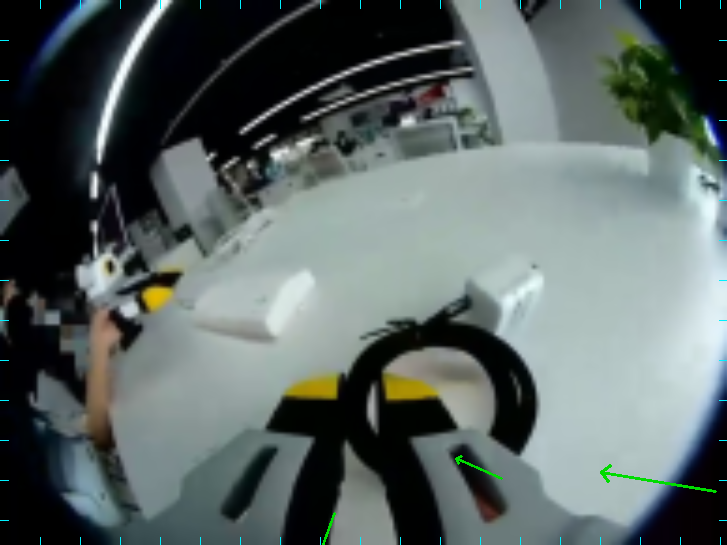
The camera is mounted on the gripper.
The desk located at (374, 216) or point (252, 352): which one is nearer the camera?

Point (252, 352)

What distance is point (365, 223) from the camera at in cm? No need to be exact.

Approx. 43 centimeters

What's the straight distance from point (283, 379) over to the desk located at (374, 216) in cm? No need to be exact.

Approx. 33 centimeters

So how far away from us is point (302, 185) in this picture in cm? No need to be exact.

Approx. 254 centimeters

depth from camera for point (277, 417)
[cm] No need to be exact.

Approx. 7 centimeters

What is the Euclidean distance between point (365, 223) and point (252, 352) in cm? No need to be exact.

Approx. 29 centimeters

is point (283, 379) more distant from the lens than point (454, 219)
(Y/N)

N

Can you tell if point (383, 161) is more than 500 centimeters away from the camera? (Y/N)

N

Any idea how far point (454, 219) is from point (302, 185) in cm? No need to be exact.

Approx. 251 centimeters

